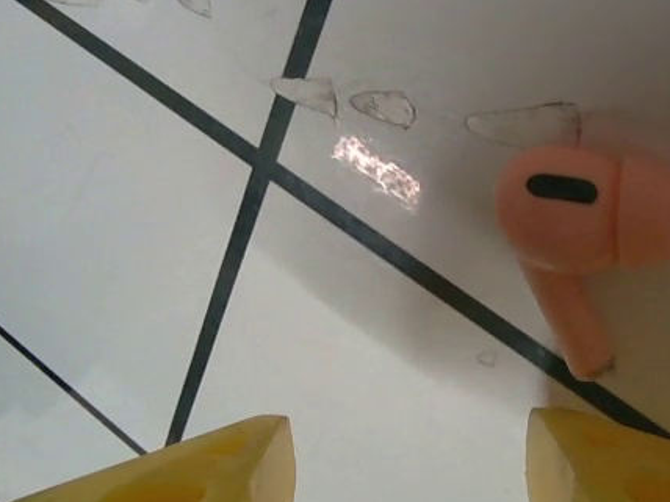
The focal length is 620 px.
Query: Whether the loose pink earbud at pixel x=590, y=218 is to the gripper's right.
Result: Yep
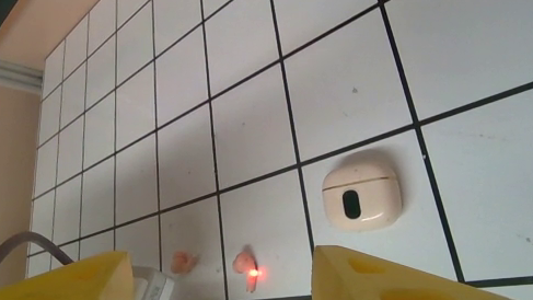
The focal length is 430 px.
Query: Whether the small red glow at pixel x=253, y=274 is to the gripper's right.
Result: Yep
